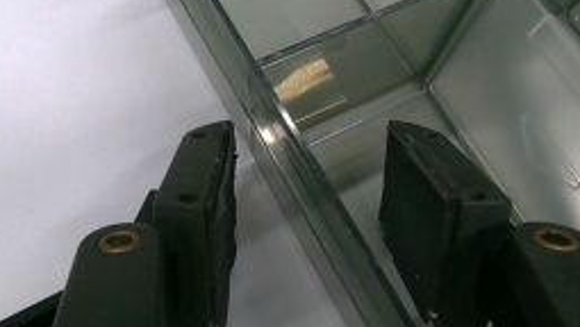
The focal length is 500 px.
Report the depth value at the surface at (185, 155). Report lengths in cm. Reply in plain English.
The picture puts the surface at (185, 155) at a depth of 7.4 centimetres.

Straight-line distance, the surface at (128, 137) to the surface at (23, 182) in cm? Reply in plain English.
Measured point to point, the surface at (128, 137) and the surface at (23, 182) are 2.5 centimetres apart.

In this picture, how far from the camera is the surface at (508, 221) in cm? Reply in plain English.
In this image, the depth of the surface at (508, 221) is roughly 6.5 centimetres.

